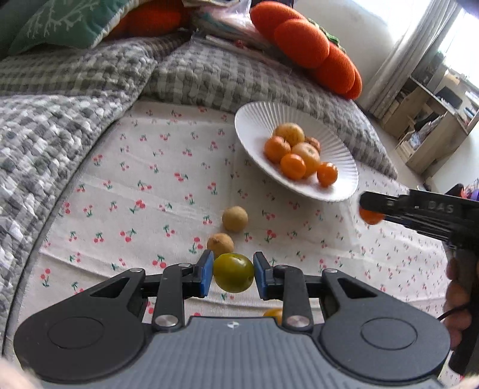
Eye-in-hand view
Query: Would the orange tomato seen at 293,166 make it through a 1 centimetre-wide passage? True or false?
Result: False
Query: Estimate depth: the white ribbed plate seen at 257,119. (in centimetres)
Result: Approximately 33.5 centimetres
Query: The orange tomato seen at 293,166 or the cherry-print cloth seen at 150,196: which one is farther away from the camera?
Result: The orange tomato
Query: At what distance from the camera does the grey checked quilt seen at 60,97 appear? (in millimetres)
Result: Approximately 220 millimetres
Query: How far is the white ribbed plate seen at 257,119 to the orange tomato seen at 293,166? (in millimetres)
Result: Approximately 112 millimetres
